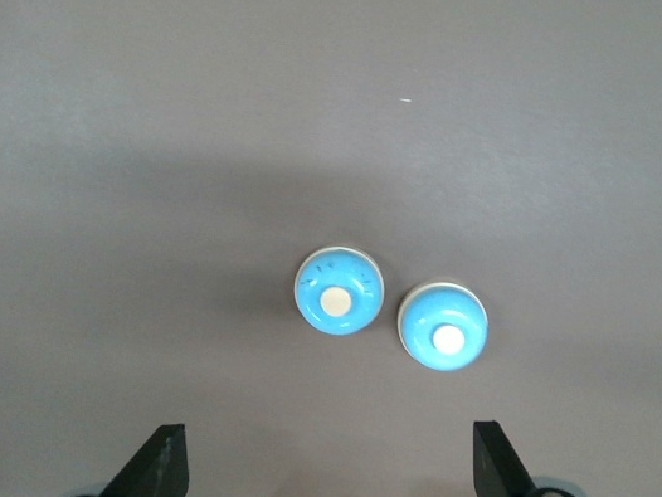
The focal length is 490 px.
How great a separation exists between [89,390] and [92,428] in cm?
3.2

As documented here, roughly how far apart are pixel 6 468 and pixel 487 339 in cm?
39.9

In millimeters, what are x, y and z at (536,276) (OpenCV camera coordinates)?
(149, 20, 342)

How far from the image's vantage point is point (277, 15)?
0.336 m

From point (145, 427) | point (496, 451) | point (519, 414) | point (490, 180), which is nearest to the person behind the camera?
point (496, 451)

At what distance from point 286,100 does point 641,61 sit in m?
0.243

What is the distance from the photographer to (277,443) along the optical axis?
0.381 metres

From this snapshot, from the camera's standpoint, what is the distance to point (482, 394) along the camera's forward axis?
359 millimetres

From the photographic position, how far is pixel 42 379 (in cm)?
39.3

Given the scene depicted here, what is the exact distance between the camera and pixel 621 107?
32.0 centimetres

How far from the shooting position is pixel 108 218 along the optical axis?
1.210 ft

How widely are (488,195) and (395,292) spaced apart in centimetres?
9.6

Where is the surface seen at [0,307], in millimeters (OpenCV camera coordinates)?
(-253, 46, 388)

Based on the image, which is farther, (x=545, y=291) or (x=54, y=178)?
(x=54, y=178)

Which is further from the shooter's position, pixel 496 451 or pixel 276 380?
pixel 276 380

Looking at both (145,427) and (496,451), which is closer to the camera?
(496,451)

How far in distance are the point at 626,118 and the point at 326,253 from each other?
22.6cm

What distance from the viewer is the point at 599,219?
1.089 feet

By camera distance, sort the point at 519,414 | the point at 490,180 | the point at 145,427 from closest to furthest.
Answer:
the point at 490,180
the point at 519,414
the point at 145,427

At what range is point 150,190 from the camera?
363mm

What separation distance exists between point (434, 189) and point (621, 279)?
15.0 cm

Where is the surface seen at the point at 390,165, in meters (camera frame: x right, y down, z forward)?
(0.043, -0.059, 0.343)

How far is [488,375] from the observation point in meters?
0.356
